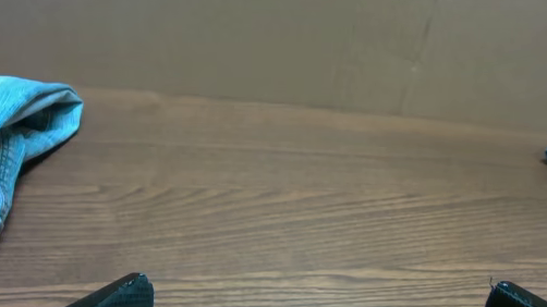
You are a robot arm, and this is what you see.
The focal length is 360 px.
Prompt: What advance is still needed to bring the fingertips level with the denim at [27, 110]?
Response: 0.253 metres

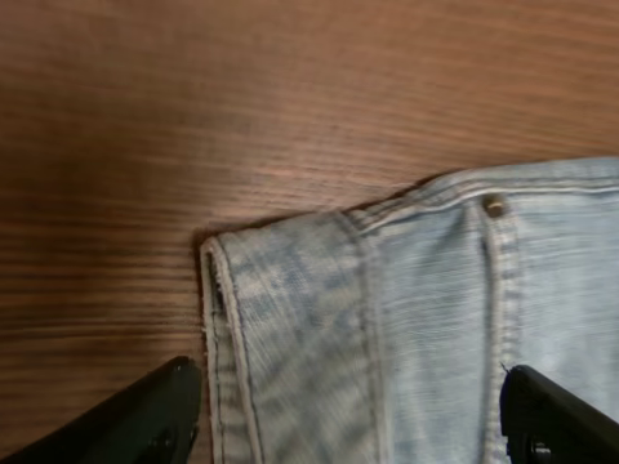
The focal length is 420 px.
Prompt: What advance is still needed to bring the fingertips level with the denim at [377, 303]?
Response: 0.043 metres

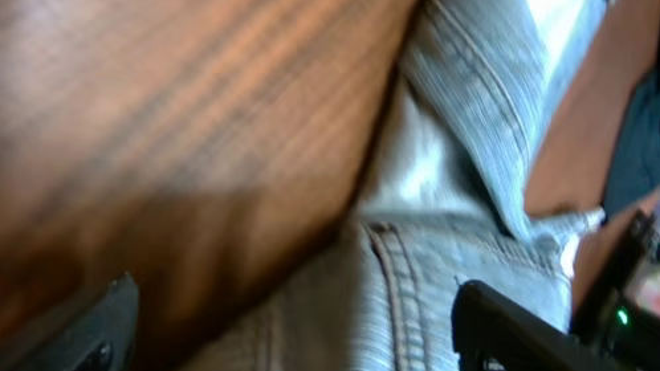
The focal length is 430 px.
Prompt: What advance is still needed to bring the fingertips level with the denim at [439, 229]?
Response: 0.067 metres

